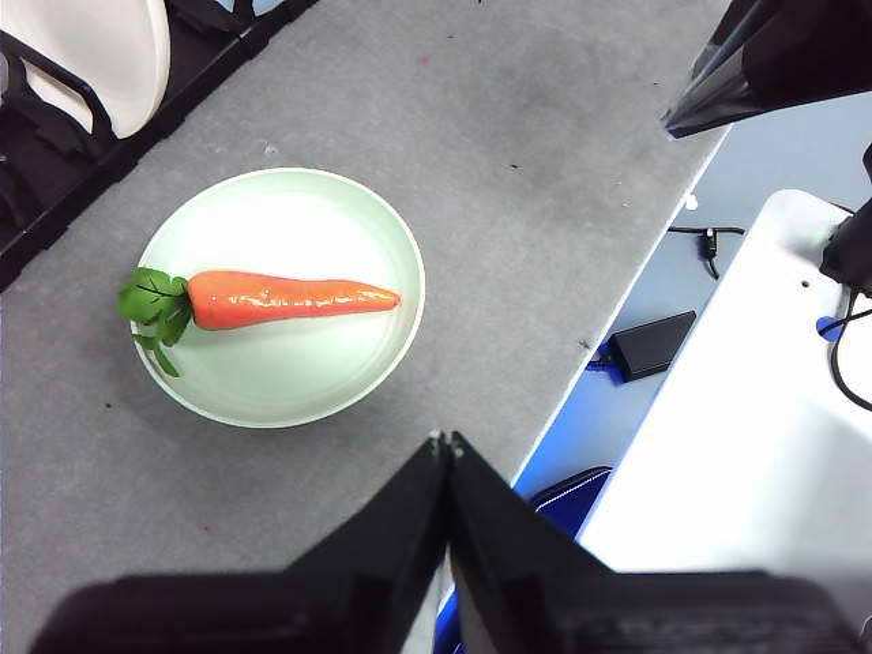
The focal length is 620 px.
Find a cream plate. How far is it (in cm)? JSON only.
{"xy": [301, 224], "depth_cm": 46.3}
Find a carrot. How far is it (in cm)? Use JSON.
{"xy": [222, 299], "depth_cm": 40.4}
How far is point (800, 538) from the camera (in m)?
0.388
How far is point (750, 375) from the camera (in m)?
0.427
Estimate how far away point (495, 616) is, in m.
0.078
